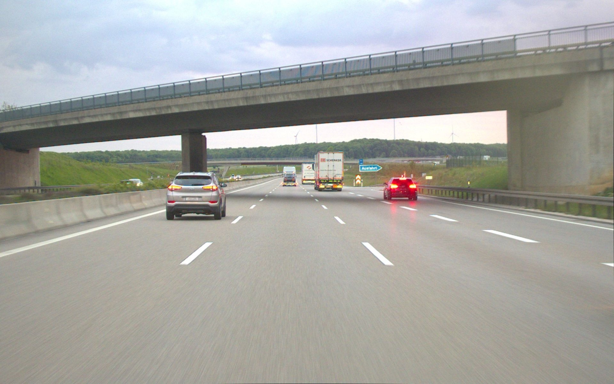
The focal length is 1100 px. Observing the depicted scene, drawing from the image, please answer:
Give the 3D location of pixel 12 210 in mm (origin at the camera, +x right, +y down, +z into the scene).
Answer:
(-6920, 528, 25910)

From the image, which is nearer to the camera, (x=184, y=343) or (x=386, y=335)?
(x=184, y=343)

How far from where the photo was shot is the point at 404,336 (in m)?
10.2

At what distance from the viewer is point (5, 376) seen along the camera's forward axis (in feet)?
26.5

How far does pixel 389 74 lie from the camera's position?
62204 millimetres

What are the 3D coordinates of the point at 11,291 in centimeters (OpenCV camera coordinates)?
(-371, 130, 1384)

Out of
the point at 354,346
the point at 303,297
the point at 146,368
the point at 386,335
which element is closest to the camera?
the point at 146,368

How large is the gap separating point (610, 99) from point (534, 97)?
870 centimetres

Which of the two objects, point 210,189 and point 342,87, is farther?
point 342,87

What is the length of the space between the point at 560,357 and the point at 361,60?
185ft

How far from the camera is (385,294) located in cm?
1402

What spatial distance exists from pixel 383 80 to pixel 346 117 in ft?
50.8

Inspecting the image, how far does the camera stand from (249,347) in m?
9.47

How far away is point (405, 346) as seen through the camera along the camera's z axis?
963cm

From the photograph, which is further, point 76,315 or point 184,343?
point 76,315

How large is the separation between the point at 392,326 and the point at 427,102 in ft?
182

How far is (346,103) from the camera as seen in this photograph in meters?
70.9

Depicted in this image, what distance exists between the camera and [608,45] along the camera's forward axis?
54.7 meters

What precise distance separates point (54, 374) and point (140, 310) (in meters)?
3.82

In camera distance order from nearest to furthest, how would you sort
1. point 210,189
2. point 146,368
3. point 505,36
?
point 146,368
point 210,189
point 505,36

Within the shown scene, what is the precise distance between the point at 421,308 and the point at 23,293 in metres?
5.01

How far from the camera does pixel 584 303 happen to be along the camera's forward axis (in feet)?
42.4

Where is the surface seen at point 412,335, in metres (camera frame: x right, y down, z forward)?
(1.01, 1.38, 10.30)
